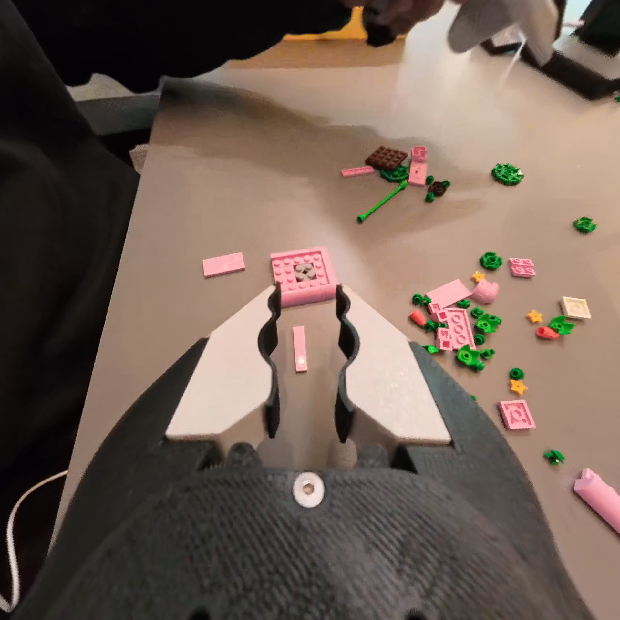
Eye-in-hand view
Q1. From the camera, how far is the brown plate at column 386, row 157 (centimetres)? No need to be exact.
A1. Roughly 27 cm.

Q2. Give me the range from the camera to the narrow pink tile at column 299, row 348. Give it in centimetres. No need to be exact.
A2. Roughly 18 cm.

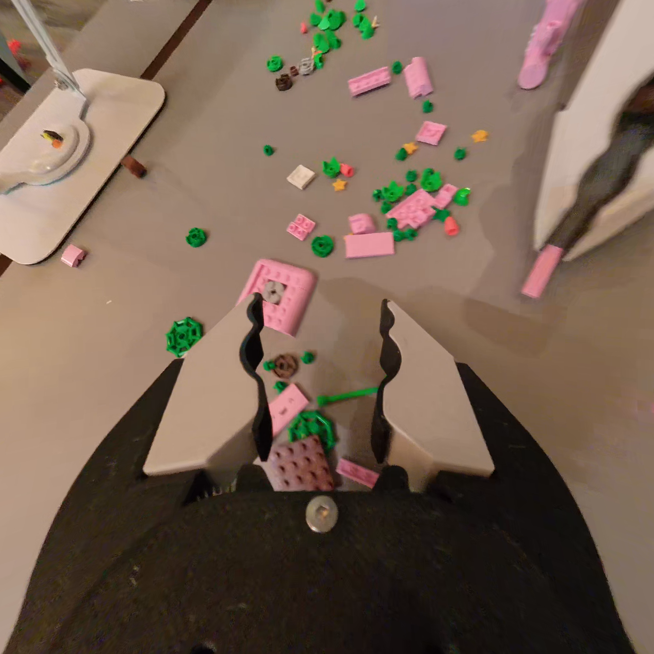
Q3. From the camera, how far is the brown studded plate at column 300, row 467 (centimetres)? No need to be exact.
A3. Roughly 16 cm.

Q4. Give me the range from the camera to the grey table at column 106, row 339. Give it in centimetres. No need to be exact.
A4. Roughly 21 cm.

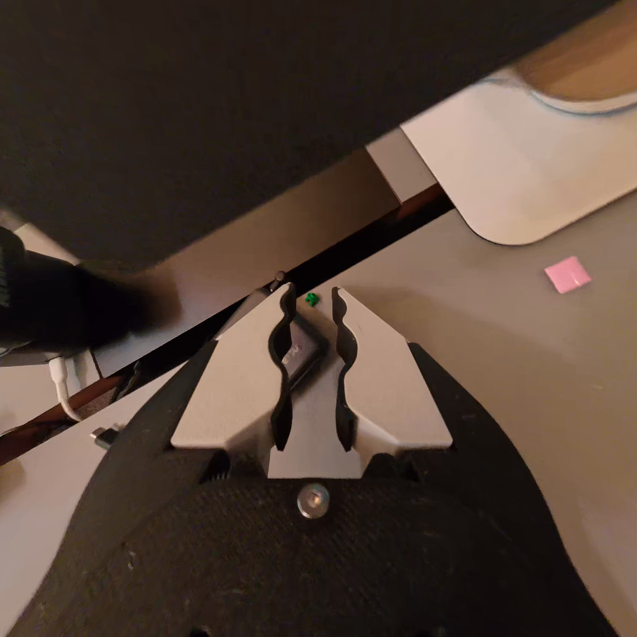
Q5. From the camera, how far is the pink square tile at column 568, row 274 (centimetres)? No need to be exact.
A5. Roughly 15 cm.

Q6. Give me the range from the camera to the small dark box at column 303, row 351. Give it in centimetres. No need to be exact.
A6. Roughly 16 cm.

